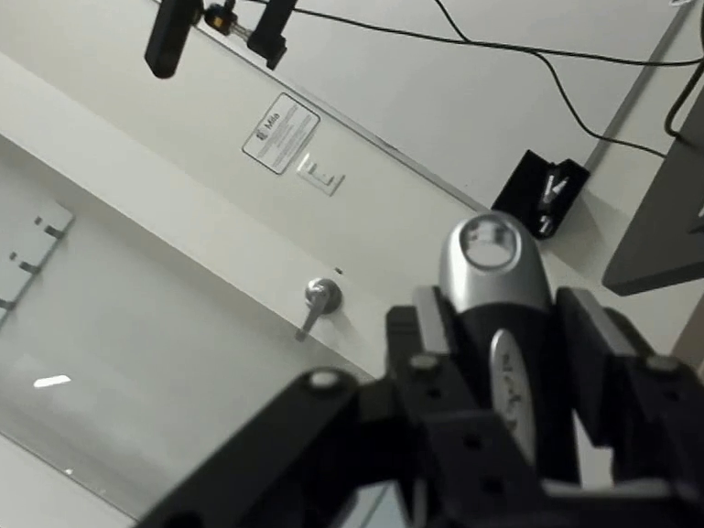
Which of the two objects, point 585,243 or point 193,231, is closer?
point 193,231

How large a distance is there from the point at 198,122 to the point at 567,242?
39.05 inches

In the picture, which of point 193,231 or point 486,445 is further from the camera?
point 193,231

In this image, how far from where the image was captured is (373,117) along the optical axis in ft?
5.593

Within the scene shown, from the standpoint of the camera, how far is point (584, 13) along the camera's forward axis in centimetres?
175.0

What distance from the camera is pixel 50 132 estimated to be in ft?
5.157

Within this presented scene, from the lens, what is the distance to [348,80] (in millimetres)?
1704

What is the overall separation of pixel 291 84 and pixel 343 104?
0.461 ft

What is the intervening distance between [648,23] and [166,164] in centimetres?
130.3

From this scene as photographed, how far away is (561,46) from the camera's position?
1745 mm

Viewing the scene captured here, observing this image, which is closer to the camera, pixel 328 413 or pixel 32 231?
pixel 328 413

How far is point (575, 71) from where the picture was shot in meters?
1.745

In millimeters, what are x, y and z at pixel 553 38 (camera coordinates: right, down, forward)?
(530, -593, 1744)

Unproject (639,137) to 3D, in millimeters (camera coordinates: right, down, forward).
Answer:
(762, -335, 1754)

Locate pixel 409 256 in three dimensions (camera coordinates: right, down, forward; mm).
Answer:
(147, -19, 1703)

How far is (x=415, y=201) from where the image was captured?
1.706 m

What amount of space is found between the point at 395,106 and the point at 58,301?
965 millimetres

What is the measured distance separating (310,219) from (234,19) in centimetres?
94.9

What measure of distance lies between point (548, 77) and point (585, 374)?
1733mm

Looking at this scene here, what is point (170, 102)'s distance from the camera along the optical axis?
168.6 cm

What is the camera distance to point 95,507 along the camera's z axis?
5.158 feet

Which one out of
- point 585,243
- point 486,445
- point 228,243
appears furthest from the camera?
point 585,243

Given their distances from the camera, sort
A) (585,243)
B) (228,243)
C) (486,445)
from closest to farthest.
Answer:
1. (486,445)
2. (228,243)
3. (585,243)
